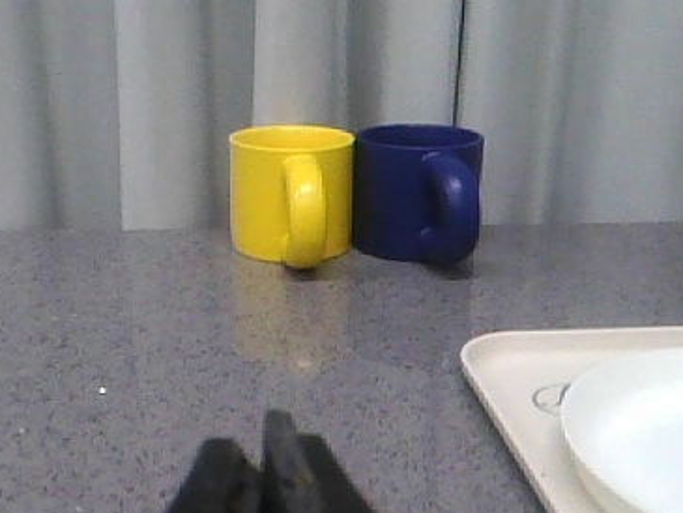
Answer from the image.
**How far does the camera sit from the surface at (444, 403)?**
Approximately 43.7 centimetres

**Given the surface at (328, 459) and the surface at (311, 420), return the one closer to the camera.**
The surface at (328, 459)

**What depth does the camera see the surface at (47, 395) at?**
Approximately 43.2 centimetres

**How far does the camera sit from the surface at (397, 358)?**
Approximately 48.4 centimetres

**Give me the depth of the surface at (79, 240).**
Approximately 67.0 centimetres

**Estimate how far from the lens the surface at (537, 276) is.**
Approximately 61.4 centimetres

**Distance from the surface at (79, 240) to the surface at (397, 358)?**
Approximately 29.9 centimetres

